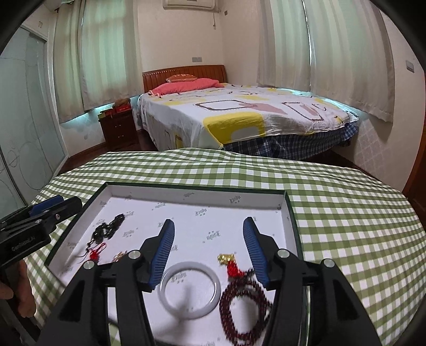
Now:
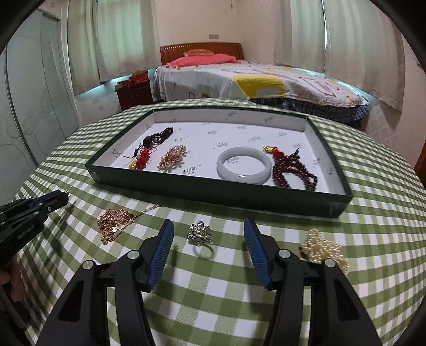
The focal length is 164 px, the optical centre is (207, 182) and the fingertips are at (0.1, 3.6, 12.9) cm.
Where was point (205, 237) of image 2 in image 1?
out of view
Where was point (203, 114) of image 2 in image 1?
[156, 193]
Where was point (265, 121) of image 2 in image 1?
[230, 201]
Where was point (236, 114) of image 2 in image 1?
[193, 194]
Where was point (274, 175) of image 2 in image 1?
[221, 308]
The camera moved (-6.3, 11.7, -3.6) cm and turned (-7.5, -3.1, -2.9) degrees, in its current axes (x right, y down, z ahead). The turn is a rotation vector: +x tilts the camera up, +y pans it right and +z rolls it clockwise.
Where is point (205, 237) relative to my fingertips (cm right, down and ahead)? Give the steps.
In image 1: out of view, so can't triangulate
Depth: about 13.4 cm
Right of the camera: about -0.2 cm
Down from the camera: about 4.7 cm
Offset = (right, down, depth) - fingertips = (-0.2, 4.7, 13.4) - (0.1, 3.6, 12.9) = (-0.3, 1.1, 0.5) cm
If I closed now, would that point be between the fingertips? maybe
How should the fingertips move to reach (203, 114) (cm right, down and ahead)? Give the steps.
In image 1: (156, 193)
Lens distortion: too large to triangulate
Depth: about 31.1 cm
Right of the camera: about -0.9 cm
Down from the camera: about -13.9 cm
Offset = (right, down, depth) - fingertips = (-0.9, -13.9, 31.1) - (0.1, 3.6, 12.9) = (-1.0, -17.5, 18.2) cm
If I closed now, would that point be between the fingertips? no
